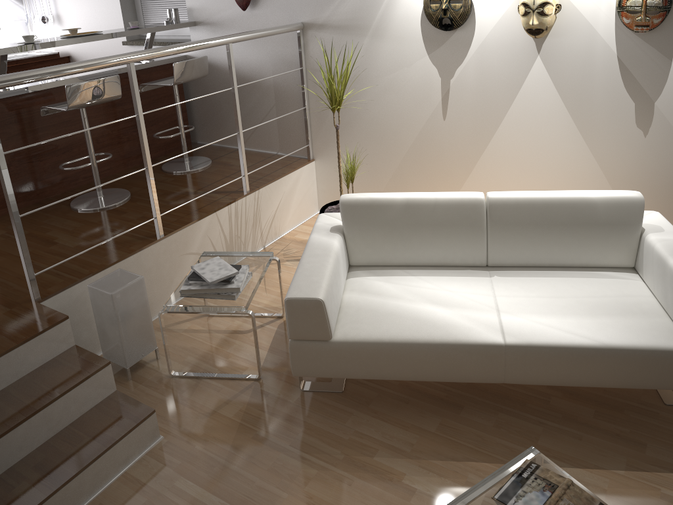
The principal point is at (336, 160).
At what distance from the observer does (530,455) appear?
1929 mm

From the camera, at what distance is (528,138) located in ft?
11.6

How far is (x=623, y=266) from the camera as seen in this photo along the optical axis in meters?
2.76

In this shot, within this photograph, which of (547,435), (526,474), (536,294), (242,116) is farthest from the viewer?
(242,116)

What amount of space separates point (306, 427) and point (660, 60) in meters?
2.55

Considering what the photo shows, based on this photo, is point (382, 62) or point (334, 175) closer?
point (382, 62)

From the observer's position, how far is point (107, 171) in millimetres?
4427

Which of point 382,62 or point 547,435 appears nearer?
point 547,435

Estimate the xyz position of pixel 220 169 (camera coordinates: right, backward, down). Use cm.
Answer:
(-89, -441, 7)

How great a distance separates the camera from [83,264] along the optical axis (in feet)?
9.98

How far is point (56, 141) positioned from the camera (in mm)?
4044

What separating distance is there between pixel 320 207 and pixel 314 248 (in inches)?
73.7

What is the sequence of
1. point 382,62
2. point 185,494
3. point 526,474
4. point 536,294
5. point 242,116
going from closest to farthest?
point 526,474 < point 185,494 < point 536,294 < point 382,62 < point 242,116

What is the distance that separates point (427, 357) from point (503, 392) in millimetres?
497

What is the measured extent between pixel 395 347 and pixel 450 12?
2.09m

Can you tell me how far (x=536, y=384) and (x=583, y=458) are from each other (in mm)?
300

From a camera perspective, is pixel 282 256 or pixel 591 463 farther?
pixel 282 256

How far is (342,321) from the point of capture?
2.50m

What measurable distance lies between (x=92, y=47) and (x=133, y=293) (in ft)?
11.8

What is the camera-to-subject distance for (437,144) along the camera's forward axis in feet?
12.8

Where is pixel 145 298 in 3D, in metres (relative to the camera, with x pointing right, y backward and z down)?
(-0.94, -2.84, 0.68)

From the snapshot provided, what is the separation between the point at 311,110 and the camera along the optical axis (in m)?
4.39

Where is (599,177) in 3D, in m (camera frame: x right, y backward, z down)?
(1.55, -3.39, 0.10)
